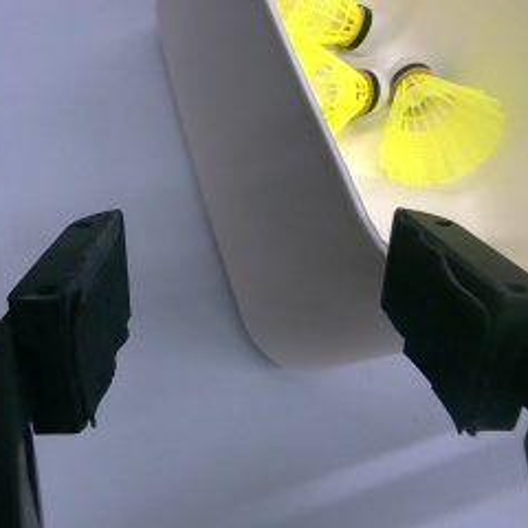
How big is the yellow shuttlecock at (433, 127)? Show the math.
Real span: about 6.2 cm
Edges: (387, 119), (498, 139)
Apparent span = sqrt((498 - 387)^2 + (139 - 119)^2) = 113 px
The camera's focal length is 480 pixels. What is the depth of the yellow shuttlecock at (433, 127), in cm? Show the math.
Depth = focal length * real span / apparent span = 480 * 6.2 / 113 = 26.3 cm
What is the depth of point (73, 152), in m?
0.263
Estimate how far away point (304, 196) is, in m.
0.135
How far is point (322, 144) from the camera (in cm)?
11.6
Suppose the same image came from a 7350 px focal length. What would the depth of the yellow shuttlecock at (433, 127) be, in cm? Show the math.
Depth = focal length * real span / apparent span = 7350 * 6.2 / 113 = 403.3 cm
